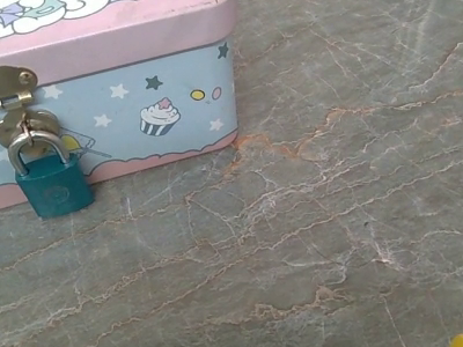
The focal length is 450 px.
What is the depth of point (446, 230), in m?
0.176
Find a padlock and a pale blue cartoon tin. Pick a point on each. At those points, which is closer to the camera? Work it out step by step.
Padlock: pixel (54, 186), depth ≈ 18.3 cm
Pale blue cartoon tin: pixel (111, 7), depth ≈ 15.9 cm
Compare the depths: 15.9 < 18.3
Closer: pale blue cartoon tin
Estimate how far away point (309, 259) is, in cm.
17.3
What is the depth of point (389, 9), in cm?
27.5
